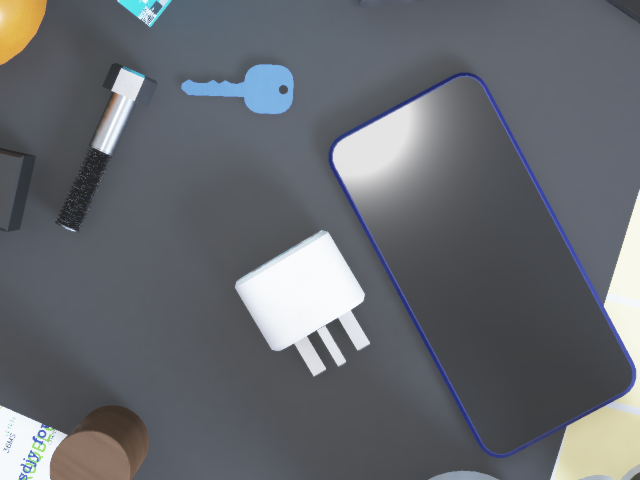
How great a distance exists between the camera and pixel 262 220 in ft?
2.90

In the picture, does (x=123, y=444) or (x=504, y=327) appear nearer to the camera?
(x=123, y=444)

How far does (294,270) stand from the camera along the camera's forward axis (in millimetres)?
852

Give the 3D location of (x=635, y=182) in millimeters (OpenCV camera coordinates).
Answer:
(137, -25, 883)

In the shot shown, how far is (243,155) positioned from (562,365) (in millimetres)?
166

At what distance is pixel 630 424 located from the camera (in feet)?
2.91

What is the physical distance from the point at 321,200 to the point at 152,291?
0.08 m

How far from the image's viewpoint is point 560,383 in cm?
87.7

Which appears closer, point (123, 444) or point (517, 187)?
point (123, 444)

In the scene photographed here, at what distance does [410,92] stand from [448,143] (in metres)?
0.03

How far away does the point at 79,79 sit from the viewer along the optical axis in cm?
88.2

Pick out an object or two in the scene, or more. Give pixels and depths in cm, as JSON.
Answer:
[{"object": "bolt", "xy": [106, 139], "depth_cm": 86.8}, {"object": "key", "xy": [253, 89], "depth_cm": 87.9}]

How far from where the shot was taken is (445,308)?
0.88 metres

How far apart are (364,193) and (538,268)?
0.268 ft

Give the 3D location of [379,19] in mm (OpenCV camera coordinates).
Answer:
(26, -96, 881)

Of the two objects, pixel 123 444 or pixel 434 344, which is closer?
pixel 123 444

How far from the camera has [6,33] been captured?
32.68 inches

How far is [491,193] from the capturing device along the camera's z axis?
87.5 cm
